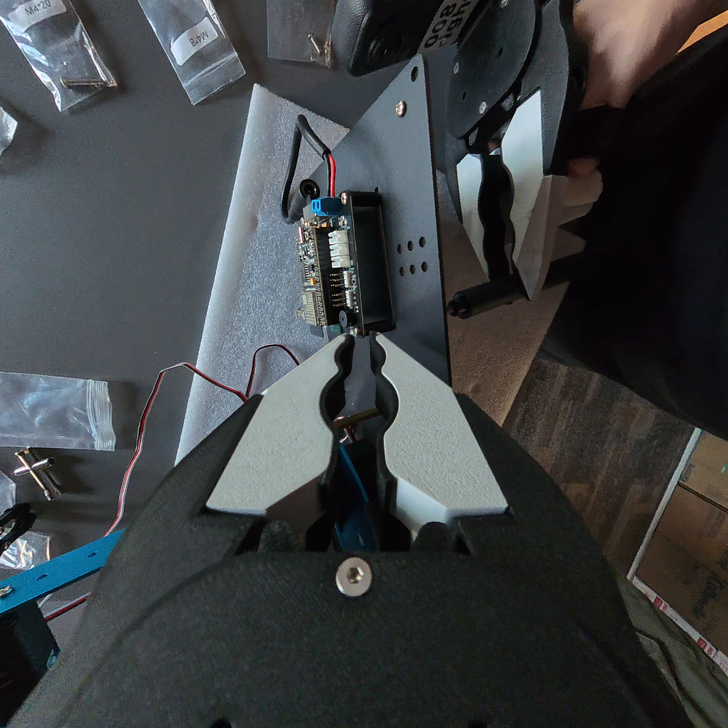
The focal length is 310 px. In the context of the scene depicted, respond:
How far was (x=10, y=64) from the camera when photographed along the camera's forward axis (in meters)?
0.18

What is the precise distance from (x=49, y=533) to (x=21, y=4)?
36.5 centimetres

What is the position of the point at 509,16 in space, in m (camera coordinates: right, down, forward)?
(0.074, -0.177, 0.155)

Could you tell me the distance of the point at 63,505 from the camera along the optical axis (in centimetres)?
25.6

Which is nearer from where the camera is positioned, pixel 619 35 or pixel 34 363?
pixel 619 35

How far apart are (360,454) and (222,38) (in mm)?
270

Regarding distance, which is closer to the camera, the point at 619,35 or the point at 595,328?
the point at 619,35

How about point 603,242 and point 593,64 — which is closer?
point 593,64

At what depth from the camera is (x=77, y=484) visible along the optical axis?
25.3cm

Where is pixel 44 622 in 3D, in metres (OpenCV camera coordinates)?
(-0.146, 0.118, 0.139)

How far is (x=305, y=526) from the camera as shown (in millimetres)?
75

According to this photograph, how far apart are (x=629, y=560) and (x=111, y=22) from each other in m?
3.11

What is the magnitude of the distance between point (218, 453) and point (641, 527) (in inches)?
112.45

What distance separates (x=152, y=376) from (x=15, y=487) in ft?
0.47

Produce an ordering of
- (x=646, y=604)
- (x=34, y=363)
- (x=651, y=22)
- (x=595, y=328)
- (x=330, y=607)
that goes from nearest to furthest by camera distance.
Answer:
(x=330, y=607) < (x=651, y=22) < (x=34, y=363) < (x=595, y=328) < (x=646, y=604)

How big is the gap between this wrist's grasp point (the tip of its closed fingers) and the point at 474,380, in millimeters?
166

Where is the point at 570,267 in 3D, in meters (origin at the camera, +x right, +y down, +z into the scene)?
(0.136, -0.063, 0.201)

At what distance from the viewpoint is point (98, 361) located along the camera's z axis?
0.23 metres

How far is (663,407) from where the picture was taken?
26.3 cm

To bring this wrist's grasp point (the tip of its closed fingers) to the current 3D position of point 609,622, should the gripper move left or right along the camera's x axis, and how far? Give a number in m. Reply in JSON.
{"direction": "right", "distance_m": 0.039}

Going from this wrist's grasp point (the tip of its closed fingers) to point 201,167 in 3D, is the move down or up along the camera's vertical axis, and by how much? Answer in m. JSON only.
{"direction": "up", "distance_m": 0.119}

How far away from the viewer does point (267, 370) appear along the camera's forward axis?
249 mm

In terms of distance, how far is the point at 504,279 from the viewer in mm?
183

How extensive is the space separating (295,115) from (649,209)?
0.860ft

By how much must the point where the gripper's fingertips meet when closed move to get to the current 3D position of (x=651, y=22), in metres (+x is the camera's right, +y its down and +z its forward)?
(0.139, -0.150, -0.005)

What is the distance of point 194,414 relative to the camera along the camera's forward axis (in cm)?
24.9

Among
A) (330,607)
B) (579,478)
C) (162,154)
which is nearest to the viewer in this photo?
(330,607)
